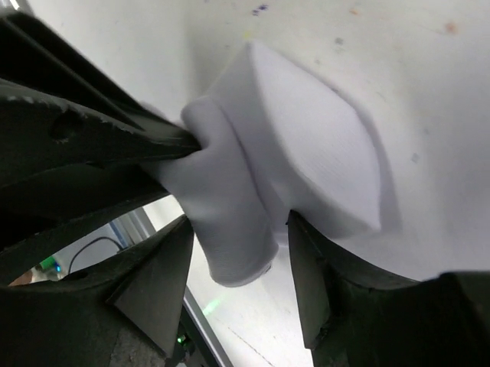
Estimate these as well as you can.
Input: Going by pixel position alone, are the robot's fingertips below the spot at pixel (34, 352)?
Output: No.
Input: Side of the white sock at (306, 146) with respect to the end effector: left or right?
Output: That's right.
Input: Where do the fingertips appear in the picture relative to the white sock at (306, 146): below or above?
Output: The fingertips appear below the white sock at (306, 146) in the picture.
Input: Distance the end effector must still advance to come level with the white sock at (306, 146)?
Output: That'd be 6 millimeters.
